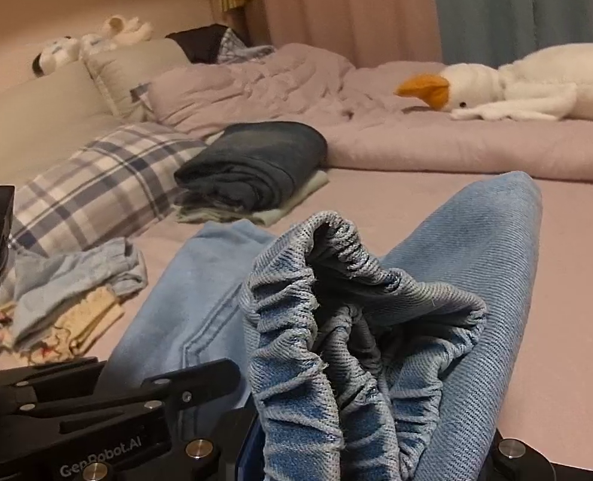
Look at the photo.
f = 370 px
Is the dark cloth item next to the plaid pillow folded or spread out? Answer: Folded
Which sits closer to the camera, the surface at (236, 427) or the surface at (140, 144), in this frame? Answer: The surface at (236, 427).
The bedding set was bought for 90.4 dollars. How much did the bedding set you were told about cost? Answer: 90.4 dollars
What's the distance from my viewpoint to the pants at (482, 281) (m)? Answer: About 0.107 m.
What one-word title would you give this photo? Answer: Laundry
What is the depth value of the surface at (379, 478) (m)? Answer: About 0.075 m.
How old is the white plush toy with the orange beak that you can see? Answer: I can't tell its age from the photo.
Is the gap between the camera and the surface at (140, 207) smaller than 0.3 m? Answer yes or no. Answer: No.
